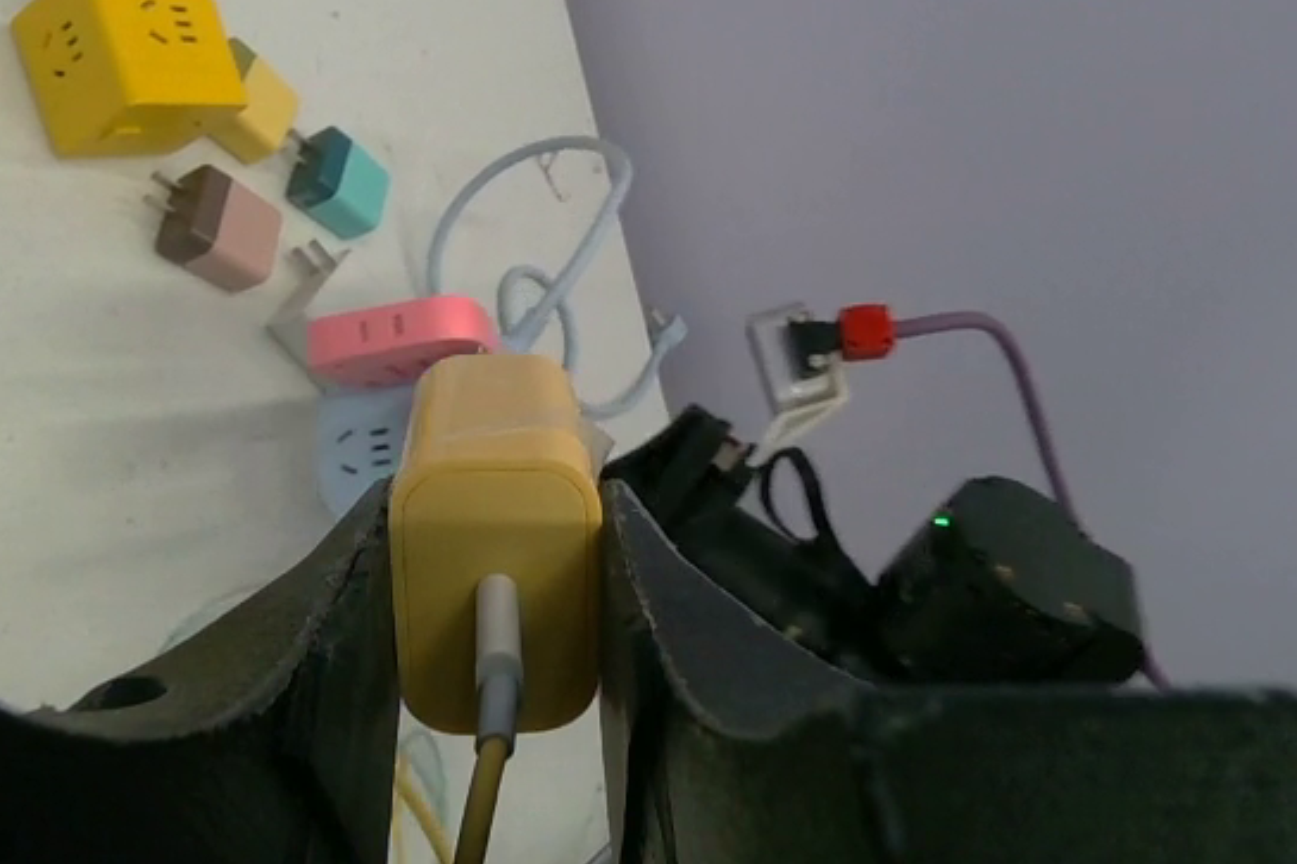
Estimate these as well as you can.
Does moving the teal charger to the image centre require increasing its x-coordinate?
Yes.

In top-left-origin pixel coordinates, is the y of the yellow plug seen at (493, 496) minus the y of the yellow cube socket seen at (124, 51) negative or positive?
Positive.

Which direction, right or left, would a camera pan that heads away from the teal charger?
Right.

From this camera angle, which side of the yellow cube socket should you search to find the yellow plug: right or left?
Right.

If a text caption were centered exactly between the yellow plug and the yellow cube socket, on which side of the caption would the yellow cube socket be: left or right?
Left.

